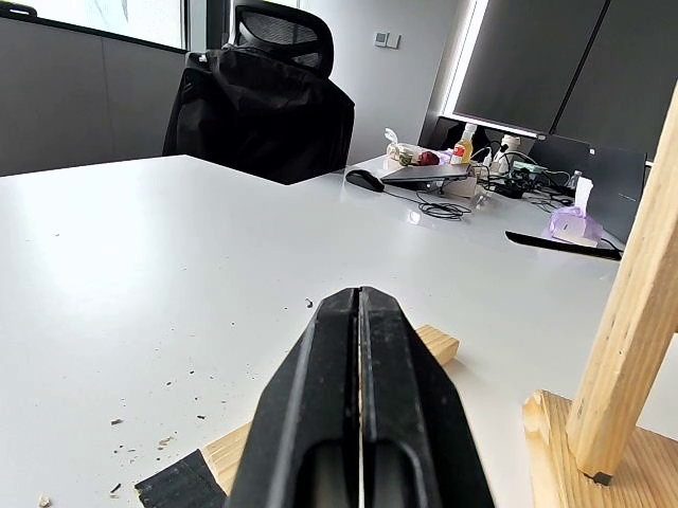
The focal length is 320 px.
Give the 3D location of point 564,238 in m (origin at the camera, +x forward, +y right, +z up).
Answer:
(0.753, 0.497, 0.086)

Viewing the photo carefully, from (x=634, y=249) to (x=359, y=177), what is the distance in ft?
2.276

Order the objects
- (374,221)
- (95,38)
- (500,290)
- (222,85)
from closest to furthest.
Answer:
(500,290) < (374,221) < (222,85) < (95,38)

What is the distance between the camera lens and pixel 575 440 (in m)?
0.196

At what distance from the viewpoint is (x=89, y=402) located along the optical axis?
187 millimetres

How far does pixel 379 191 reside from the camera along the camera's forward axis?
0.803 metres

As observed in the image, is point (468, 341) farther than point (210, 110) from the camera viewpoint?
No

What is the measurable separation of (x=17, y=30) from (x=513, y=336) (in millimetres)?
1340

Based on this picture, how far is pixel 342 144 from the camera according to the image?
0.897 m

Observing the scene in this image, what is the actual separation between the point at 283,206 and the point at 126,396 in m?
0.402

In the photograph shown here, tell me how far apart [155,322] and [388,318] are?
241 mm

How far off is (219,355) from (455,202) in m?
0.789

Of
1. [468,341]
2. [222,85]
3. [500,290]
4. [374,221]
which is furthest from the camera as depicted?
[222,85]

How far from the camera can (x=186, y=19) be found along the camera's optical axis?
150.0cm

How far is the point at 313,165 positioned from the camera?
34.09 inches

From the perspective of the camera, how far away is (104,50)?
1.030 meters

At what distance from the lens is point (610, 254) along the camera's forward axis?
0.714 meters

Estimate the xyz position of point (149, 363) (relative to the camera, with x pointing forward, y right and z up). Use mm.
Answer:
(219, -137, -60)

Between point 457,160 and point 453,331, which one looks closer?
point 453,331

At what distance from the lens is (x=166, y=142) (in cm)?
96.4

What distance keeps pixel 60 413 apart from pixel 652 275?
31.8cm

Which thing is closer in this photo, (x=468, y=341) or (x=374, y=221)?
(x=468, y=341)

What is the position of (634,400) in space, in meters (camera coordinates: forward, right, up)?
(0.170, 0.150, -0.067)
